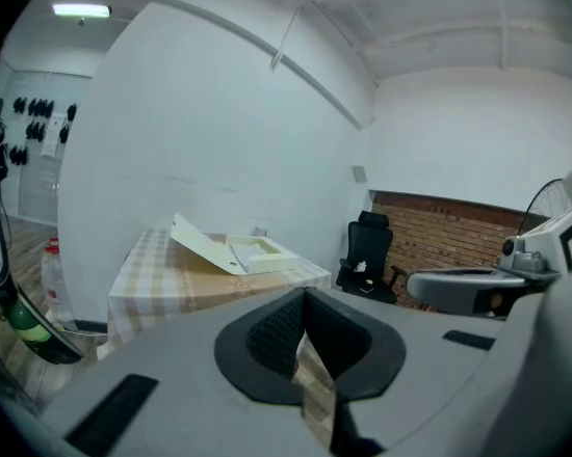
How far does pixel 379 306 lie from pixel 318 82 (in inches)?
62.16

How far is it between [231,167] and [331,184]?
0.946m

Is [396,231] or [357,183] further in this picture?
[357,183]

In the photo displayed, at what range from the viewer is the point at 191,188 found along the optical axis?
807 mm

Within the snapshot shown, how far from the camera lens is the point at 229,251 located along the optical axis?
72.9cm

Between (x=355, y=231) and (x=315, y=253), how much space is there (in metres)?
0.500

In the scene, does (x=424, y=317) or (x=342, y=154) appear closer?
(x=424, y=317)

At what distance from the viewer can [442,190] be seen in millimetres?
994

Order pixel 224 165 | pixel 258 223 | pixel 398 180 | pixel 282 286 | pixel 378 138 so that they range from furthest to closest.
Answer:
pixel 378 138 → pixel 398 180 → pixel 258 223 → pixel 224 165 → pixel 282 286

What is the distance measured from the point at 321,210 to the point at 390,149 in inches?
41.22

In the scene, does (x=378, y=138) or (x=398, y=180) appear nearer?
(x=398, y=180)

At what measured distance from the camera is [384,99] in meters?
1.361

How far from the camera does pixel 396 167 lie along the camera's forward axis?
4.320 feet

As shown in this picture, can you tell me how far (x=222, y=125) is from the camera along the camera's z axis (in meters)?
0.786

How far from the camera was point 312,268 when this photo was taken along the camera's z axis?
74.9cm

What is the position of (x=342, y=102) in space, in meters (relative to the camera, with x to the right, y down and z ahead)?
(0.535, -1.226, 1.182)

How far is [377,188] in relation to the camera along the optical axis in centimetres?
149.6

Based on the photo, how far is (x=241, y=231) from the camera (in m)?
1.054

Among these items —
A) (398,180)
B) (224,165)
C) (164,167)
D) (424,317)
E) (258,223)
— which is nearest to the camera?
(424,317)

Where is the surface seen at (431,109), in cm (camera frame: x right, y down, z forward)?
(149.6, -121.8, 95.8)

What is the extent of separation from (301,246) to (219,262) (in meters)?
0.939

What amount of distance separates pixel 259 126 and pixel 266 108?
14.8cm

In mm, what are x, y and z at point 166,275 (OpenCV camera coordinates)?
(-363, 149, 419)
